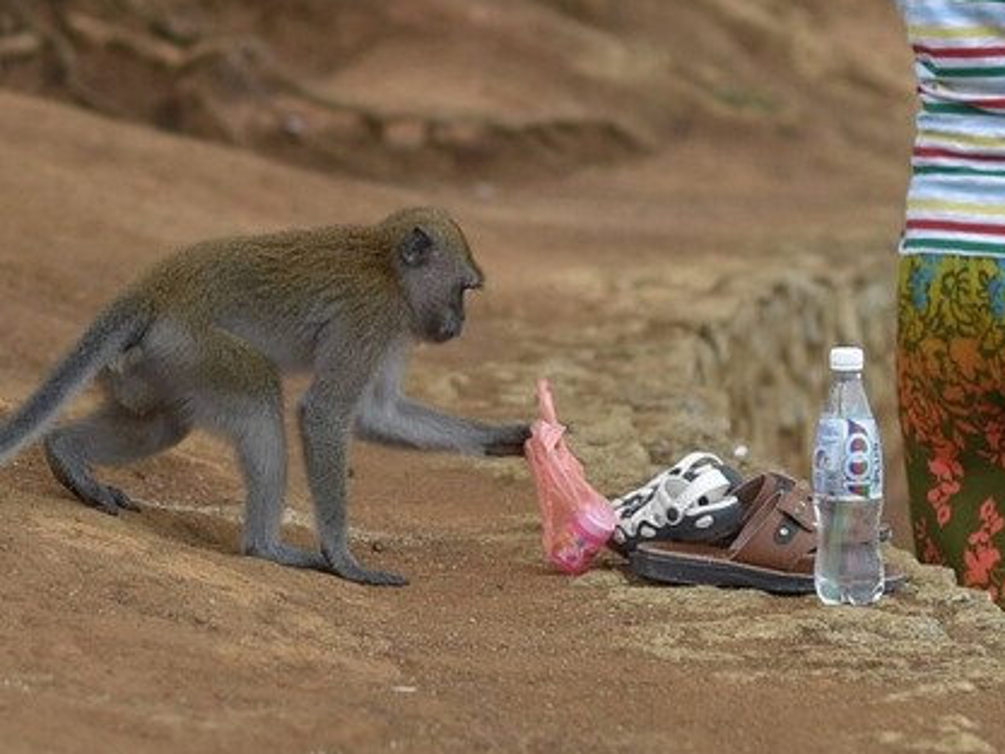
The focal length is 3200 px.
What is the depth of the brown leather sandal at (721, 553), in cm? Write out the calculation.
Edges: (625, 559), (814, 574)
Actual size ~ 31.9 cm
Size in pixels = sqrt((814 - 625)**2 + (574 - 559)**2) = 190 px
Distance from the camera = focal length * actual size / size in pixels = 3200 * 31.9 / 190 = 537.3 cm
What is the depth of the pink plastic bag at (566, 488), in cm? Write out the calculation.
Edges: (541, 377), (578, 575)
Actual size ~ 35.3 cm
Size in pixels = sqrt((578 - 541)**2 + (575 - 377)**2) = 201 px
Distance from the camera = focal length * actual size / size in pixels = 3200 * 35.3 / 201 = 562.0 cm
